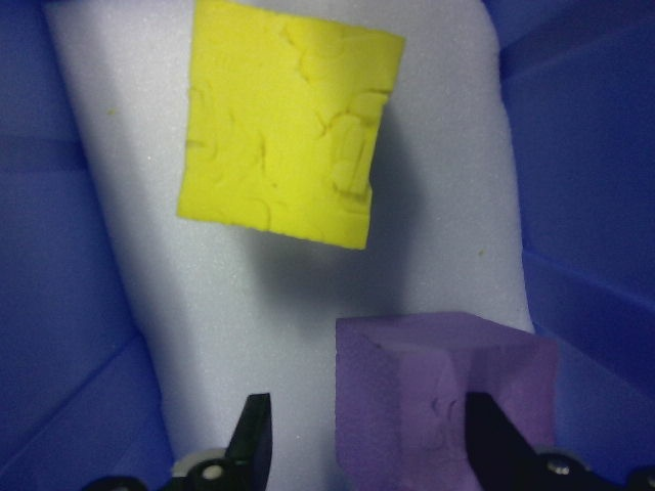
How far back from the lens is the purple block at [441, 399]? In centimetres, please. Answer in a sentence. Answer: The purple block at [441, 399] sits 13.5 centimetres from the camera.
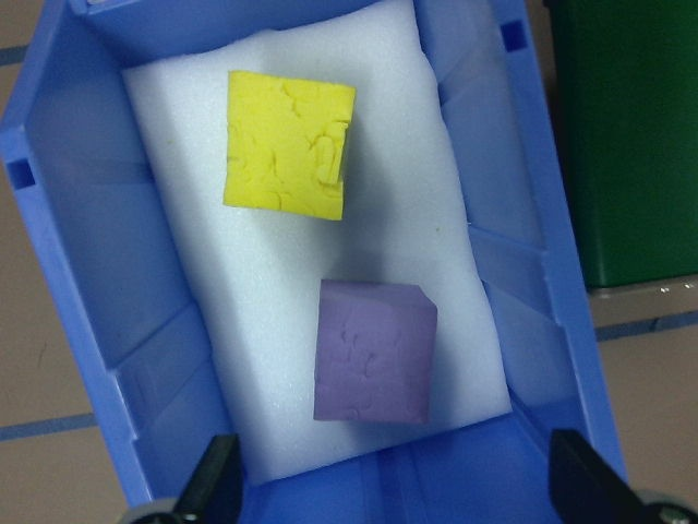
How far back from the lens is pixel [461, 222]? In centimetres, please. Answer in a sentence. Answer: Pixel [461, 222] sits 29.8 centimetres from the camera.
